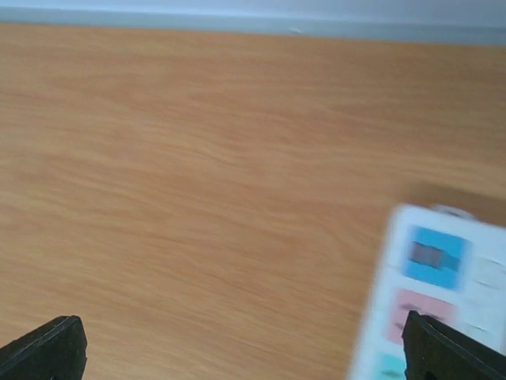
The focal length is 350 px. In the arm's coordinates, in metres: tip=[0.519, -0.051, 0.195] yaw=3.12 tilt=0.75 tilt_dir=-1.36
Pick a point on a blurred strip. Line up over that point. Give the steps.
Blurred strip: pixel (438, 310)
Spot straight below the gripper: (292, 318)
Offset right in the image ≈ 0.091 m
Offset up in the image ≈ 0.007 m
Image right, in the arm's axes = (cos(yaw), sin(yaw)) = (cos(3.12), sin(3.12)) = (-1.000, 0.022)
Image up, in the arm's axes = (-sin(yaw), cos(yaw)) = (-0.022, -1.000)
Move = offset right · image right + offset up · image up = 0.091 · (-1.000, 0.022) + 0.007 · (-0.022, -1.000) = (-0.091, -0.005) m
Goal = tip + move = (0.519, -0.051) + (-0.091, -0.005) = (0.428, -0.056) m
Length of the move = √((-0.091)² + (-0.005)²) = 0.091 m
Lined up to begin with (within 0.02 m)? 0.091 ≥ 0.02, so no
